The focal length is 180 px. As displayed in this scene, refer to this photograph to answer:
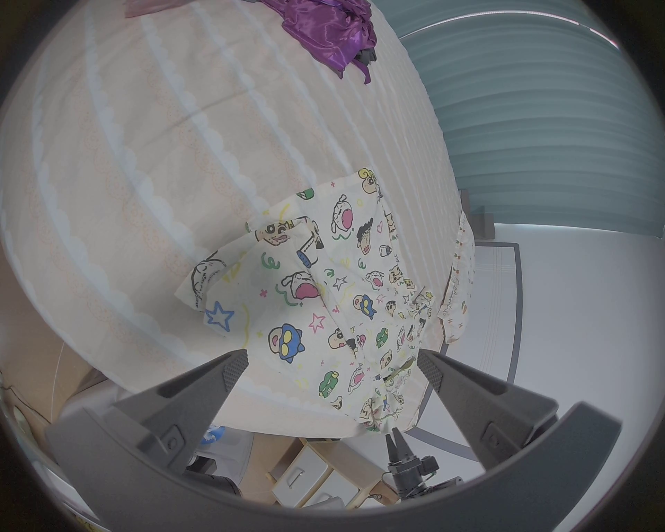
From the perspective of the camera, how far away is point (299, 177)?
201mm

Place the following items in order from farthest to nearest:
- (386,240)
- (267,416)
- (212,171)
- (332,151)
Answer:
(386,240)
(332,151)
(267,416)
(212,171)

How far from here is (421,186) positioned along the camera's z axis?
48.5cm

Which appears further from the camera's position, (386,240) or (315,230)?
(386,240)

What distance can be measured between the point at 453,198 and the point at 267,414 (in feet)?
3.98

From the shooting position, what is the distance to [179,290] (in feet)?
0.39

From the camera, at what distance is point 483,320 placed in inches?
34.60

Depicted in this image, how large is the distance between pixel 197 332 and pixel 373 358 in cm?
32.4

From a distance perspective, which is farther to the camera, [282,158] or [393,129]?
[393,129]

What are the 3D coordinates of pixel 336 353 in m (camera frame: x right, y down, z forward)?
(0.007, 0.127, 0.246)

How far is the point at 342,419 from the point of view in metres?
0.29

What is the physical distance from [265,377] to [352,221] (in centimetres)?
22.8

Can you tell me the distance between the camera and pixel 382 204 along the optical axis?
0.31 m

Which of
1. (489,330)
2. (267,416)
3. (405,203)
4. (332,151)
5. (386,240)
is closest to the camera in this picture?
(267,416)

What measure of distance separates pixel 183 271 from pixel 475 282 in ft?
4.78

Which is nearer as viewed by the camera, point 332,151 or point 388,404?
point 332,151

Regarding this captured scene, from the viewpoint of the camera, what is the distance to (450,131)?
3.143 ft

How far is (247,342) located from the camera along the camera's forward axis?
15.7 centimetres

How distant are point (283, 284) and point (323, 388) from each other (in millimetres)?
178

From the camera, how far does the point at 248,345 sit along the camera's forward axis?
15.8cm

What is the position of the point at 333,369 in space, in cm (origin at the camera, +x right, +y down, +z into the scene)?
(0.3, 15.5, 24.7)

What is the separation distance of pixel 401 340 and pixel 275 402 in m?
0.33

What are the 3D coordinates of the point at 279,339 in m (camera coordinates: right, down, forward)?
(-0.056, 0.079, 0.181)
